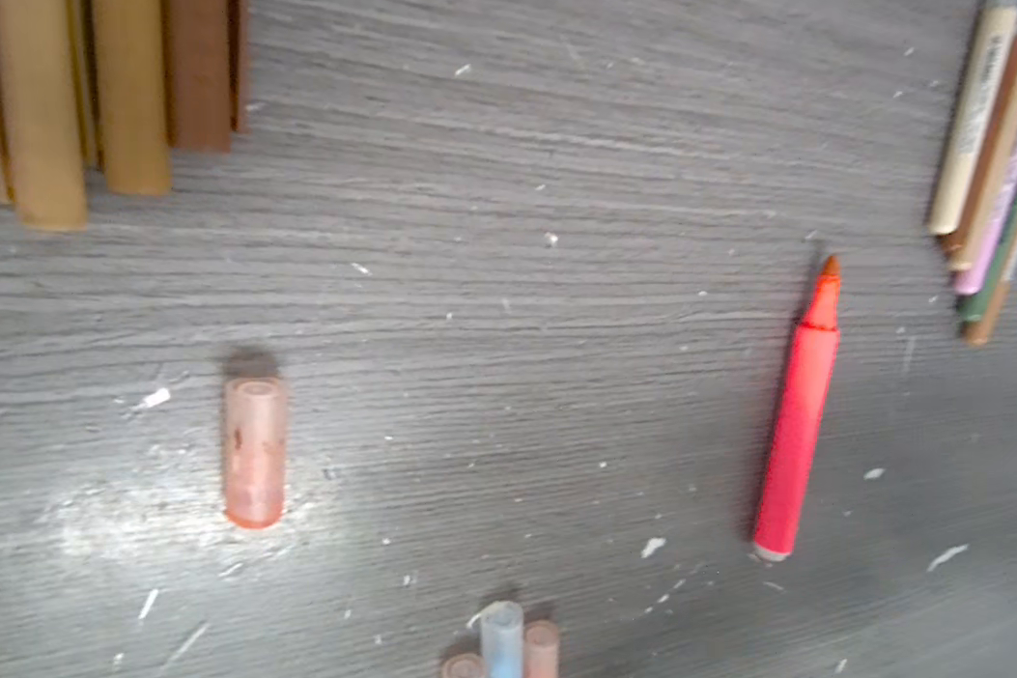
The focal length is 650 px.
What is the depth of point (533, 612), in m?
0.245
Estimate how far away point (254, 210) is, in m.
0.162
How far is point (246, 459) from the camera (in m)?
0.167
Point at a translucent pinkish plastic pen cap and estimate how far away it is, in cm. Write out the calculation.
Pixel: (256, 396)
Edges: (256, 378), (256, 528)
Apparent size = 528 - 378 = 150 px
Physical size ≈ 3.8 cm
Depth = focal length * physical size / apparent size = 650 * 3.8 / 150 = 16.5 cm
